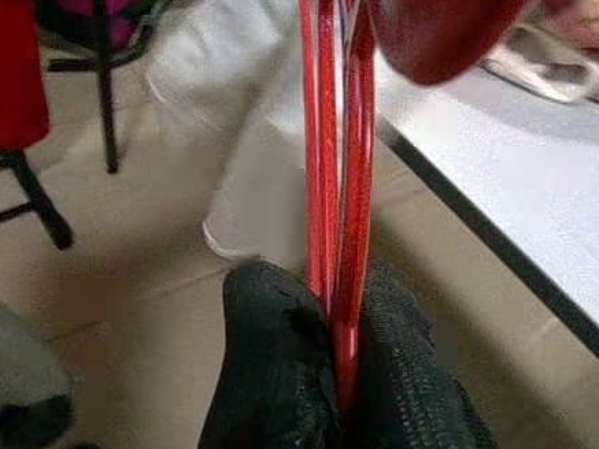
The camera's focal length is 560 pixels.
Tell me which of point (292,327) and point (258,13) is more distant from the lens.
Point (258,13).
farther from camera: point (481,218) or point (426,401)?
Point (481,218).
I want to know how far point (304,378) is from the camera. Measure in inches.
2.4 inches.
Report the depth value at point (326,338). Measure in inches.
2.7 inches.
